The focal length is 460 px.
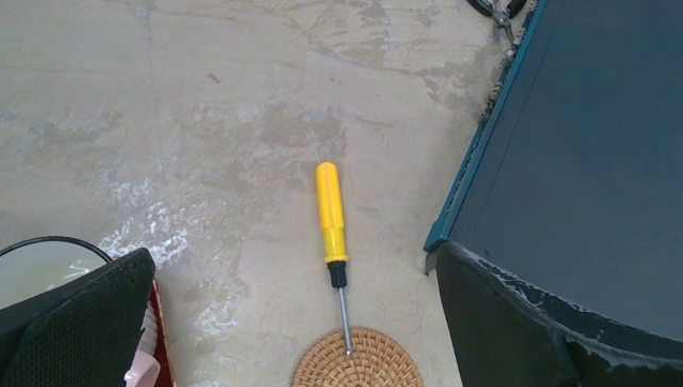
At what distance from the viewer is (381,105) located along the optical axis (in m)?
0.41

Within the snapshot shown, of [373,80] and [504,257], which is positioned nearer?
[504,257]

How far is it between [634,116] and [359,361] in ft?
1.02

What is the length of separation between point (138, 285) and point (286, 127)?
27.3 centimetres

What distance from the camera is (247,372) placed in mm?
326

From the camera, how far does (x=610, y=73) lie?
0.41 m

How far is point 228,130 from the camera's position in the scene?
382 millimetres

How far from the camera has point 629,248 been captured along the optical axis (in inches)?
14.12

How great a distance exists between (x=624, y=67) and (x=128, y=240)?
447 millimetres

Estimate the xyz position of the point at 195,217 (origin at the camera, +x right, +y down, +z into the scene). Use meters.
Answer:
(-0.114, 0.018, 0.355)

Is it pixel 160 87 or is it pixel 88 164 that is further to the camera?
pixel 160 87

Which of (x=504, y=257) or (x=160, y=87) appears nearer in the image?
(x=504, y=257)

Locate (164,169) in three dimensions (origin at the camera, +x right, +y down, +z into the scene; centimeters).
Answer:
(-14.2, -1.9, 36.2)

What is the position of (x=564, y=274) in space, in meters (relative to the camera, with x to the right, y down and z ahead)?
(0.161, 0.059, 0.342)

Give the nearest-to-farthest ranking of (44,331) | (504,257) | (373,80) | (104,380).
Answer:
(44,331), (104,380), (504,257), (373,80)

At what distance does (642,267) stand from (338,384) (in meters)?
0.24

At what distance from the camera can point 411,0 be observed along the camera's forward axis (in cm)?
45.7

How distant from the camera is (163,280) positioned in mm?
337

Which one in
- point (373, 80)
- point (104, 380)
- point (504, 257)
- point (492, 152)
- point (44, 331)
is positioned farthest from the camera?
point (373, 80)

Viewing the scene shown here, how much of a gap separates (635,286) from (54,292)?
377mm

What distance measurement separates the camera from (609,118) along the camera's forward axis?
0.40 metres

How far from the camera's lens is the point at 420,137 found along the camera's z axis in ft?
1.34

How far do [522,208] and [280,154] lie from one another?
0.20m
